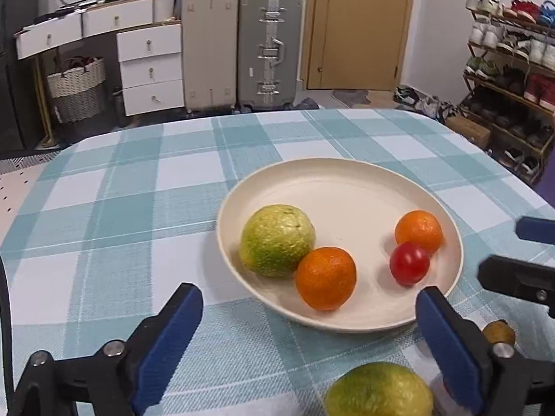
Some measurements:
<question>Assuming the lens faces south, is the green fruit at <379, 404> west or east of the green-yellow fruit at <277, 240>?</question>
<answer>west</answer>
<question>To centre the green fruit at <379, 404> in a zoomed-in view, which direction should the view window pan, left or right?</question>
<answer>right</answer>
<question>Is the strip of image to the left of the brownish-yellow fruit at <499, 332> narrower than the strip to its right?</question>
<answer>no</answer>
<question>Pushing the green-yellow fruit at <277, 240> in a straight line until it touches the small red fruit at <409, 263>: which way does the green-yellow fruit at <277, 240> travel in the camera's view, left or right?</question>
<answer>right</answer>
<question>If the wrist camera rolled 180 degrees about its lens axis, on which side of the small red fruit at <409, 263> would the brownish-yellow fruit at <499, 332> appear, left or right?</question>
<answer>left</answer>
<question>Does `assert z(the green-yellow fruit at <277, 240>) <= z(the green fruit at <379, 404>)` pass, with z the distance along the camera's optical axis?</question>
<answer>no</answer>
